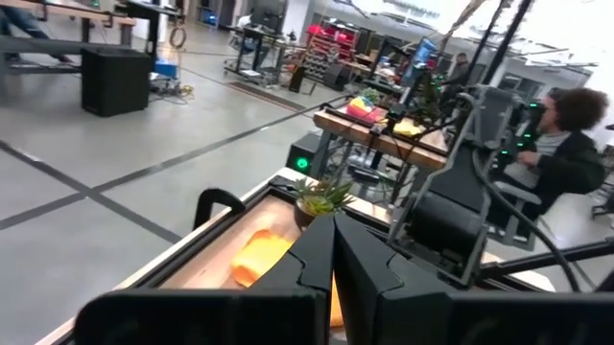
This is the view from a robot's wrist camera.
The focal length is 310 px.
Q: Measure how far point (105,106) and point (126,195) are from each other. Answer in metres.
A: approximately 1.42 m
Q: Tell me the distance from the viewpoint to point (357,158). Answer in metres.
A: approximately 3.15 m
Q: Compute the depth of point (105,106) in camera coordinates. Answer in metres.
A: approximately 2.92 m
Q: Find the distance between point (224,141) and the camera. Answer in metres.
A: approximately 3.26 m
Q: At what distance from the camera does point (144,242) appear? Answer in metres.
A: approximately 1.67 m
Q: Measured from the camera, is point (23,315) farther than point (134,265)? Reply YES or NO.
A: NO
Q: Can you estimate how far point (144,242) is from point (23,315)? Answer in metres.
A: approximately 0.56 m
